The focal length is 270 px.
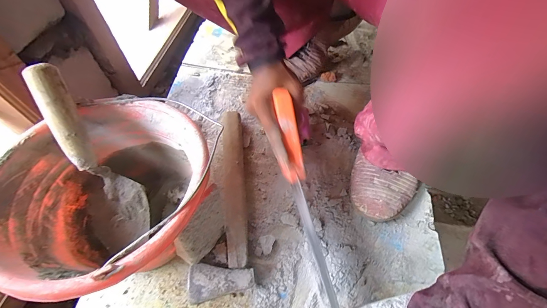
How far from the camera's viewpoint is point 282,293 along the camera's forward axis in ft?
1.244

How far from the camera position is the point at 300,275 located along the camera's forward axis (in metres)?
0.392

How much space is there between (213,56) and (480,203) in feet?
4.301

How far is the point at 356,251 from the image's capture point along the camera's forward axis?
1.341 feet

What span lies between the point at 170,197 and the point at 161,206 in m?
0.026

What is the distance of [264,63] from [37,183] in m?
0.336

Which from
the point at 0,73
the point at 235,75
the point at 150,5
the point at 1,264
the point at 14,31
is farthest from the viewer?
the point at 150,5

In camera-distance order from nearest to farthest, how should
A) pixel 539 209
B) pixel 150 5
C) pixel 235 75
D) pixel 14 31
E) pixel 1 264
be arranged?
pixel 539 209
pixel 1 264
pixel 14 31
pixel 235 75
pixel 150 5

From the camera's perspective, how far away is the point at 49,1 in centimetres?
46.8

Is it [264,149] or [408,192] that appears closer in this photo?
[408,192]

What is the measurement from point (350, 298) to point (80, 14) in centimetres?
61.9

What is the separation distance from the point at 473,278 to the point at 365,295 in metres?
0.178

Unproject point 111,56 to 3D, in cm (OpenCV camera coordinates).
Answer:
(-32.3, -19.3, 53.6)

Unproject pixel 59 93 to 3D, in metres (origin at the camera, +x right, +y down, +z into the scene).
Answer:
(-0.251, -0.071, 0.315)

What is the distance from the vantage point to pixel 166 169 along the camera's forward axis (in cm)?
44.8

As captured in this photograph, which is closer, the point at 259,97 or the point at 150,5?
the point at 259,97

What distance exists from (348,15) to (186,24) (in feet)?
1.646

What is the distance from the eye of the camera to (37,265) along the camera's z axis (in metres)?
0.289

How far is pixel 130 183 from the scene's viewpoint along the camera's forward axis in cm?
38.6

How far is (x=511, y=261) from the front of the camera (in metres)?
0.217

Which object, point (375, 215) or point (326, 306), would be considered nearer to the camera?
point (326, 306)

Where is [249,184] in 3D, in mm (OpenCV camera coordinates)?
(-43, 54, 473)

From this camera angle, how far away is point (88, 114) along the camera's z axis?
0.356 m
